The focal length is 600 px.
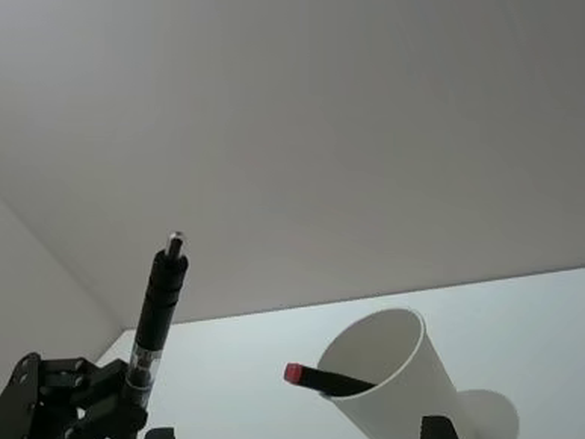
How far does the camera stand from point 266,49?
551mm

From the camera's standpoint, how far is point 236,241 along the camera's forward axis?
764 mm

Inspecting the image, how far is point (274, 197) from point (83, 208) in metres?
0.38

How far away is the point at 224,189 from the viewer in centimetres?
70.9

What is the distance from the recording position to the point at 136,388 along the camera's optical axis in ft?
0.76

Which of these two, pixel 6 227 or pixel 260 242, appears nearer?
pixel 260 242

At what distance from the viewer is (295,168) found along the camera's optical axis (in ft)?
2.06

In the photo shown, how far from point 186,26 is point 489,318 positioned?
397 millimetres

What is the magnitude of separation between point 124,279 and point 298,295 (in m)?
0.36

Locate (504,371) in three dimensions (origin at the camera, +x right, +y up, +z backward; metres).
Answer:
(0.175, -0.126, -0.486)

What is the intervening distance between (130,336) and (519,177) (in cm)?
77.8

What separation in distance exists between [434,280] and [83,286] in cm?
70.8

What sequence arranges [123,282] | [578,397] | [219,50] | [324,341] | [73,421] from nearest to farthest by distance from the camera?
[73,421] → [578,397] → [219,50] → [324,341] → [123,282]

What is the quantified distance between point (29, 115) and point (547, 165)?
2.171 ft

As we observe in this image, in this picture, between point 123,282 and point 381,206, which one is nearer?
point 381,206

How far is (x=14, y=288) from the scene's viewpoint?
993 millimetres

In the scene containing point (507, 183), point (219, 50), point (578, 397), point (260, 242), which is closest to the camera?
point (578, 397)

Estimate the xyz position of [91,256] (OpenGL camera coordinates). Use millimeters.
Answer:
(-340, -63, -998)

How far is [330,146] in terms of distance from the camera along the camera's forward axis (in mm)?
586

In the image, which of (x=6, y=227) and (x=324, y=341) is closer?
(x=324, y=341)

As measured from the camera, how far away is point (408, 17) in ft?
1.52

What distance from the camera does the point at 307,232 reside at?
686 mm

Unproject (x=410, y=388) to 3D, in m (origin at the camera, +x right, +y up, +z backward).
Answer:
(0.075, -0.108, -0.373)
